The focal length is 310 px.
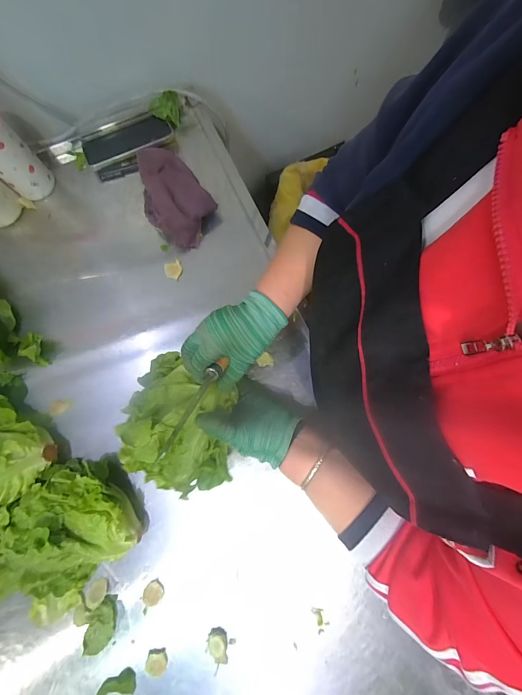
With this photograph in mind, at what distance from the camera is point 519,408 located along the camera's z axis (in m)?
0.162

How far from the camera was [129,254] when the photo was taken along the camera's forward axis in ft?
3.246

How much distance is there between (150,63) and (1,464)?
2.424 feet

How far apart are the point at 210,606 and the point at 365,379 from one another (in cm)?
39.0

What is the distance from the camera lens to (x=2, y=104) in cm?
46.7

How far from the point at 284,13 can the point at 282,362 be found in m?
0.607

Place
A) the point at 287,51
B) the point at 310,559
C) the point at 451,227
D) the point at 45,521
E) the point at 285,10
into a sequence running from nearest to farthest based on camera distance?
the point at 451,227
the point at 45,521
the point at 310,559
the point at 285,10
the point at 287,51

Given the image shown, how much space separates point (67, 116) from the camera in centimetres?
52.1

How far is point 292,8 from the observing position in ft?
1.613

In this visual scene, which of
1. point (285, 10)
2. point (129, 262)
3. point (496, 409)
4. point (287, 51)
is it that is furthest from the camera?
point (129, 262)

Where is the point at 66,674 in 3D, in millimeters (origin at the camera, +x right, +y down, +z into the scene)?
(-245, 408, 412)

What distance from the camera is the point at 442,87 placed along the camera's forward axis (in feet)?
0.567

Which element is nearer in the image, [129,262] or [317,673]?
[317,673]

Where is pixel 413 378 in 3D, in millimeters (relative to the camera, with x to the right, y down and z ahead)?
(100, 19, 206)

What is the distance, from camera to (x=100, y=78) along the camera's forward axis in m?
0.595

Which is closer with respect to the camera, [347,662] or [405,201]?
[405,201]

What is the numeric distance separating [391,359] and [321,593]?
0.368 metres

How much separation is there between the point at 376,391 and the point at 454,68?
0.203 m

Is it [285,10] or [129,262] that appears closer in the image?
[285,10]

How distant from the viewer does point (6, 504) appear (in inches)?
15.30

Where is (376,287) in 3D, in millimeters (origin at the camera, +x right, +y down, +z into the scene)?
(89, -48, 236)

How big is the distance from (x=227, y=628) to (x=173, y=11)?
896 millimetres

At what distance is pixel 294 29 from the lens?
21.40 inches
